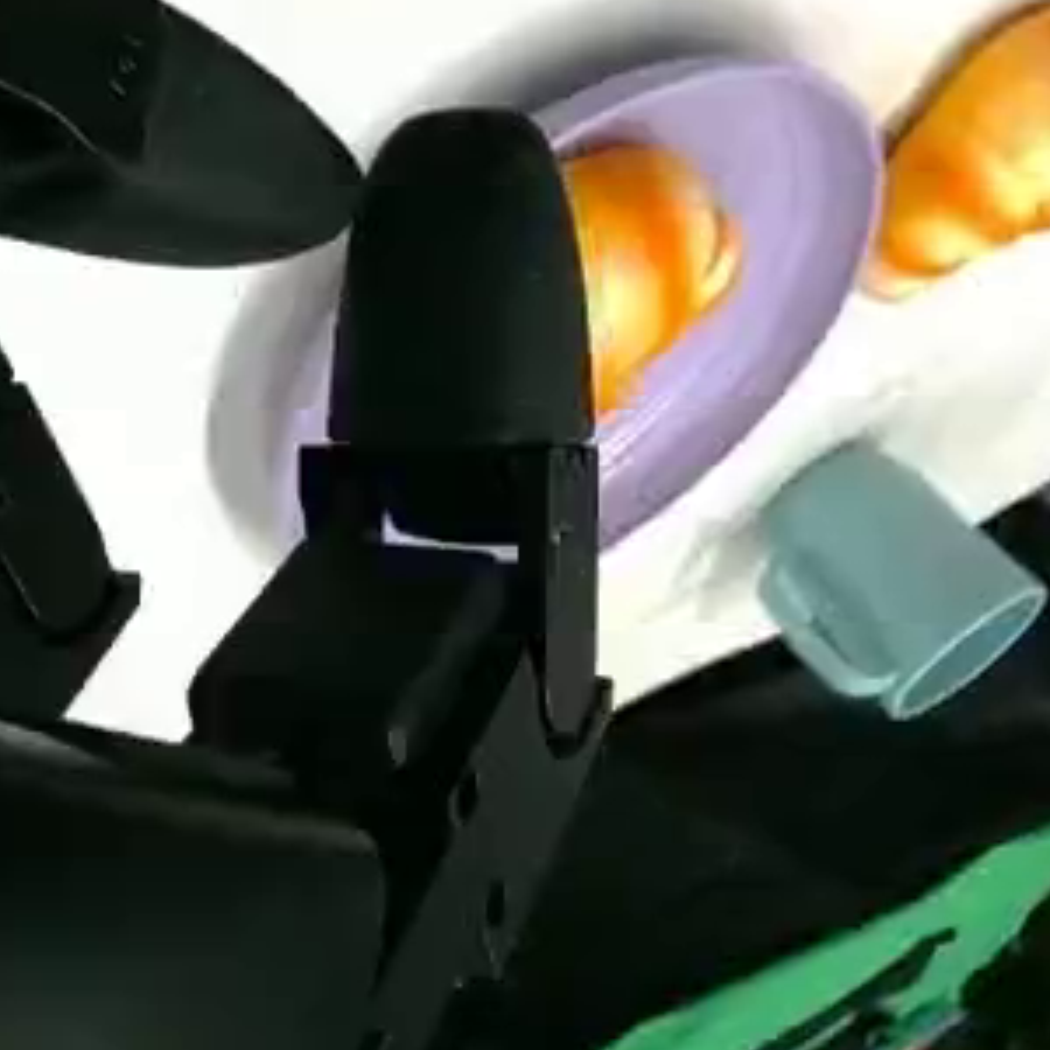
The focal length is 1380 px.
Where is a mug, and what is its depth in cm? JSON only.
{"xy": [901, 600], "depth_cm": 53.3}
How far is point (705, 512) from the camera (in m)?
0.544
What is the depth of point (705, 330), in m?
0.426
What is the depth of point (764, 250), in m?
0.402
